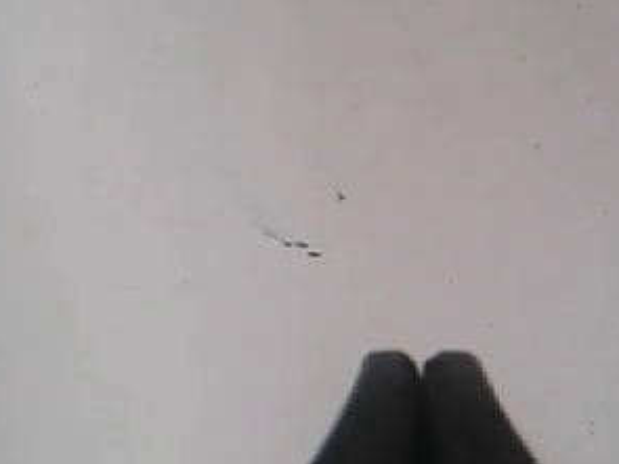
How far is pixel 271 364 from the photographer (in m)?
0.271

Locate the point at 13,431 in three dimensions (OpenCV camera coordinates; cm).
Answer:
(-7.5, 5.0, 27.9)

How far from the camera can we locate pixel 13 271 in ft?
0.863

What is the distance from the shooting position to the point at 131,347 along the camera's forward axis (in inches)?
10.64

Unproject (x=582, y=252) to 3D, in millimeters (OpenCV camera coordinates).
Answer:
(69, 6, 259)

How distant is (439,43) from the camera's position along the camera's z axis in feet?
0.787

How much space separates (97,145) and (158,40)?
0.030 metres

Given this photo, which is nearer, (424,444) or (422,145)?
(424,444)

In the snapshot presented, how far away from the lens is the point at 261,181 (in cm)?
25.4

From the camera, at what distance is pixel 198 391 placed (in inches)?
10.80

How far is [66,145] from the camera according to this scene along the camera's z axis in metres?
0.251

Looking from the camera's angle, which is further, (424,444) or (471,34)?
(471,34)

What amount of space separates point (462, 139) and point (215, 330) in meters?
0.079

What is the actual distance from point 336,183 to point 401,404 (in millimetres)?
154

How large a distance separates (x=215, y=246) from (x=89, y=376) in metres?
0.048

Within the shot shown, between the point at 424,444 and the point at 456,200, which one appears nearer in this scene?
the point at 424,444

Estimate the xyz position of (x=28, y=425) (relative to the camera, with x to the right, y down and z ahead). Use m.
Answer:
(-0.071, 0.049, 0.279)

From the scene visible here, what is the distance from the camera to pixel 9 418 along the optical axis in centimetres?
27.8

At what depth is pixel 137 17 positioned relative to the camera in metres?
0.239

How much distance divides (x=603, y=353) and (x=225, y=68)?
123 mm

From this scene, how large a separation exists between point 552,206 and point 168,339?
0.103 meters
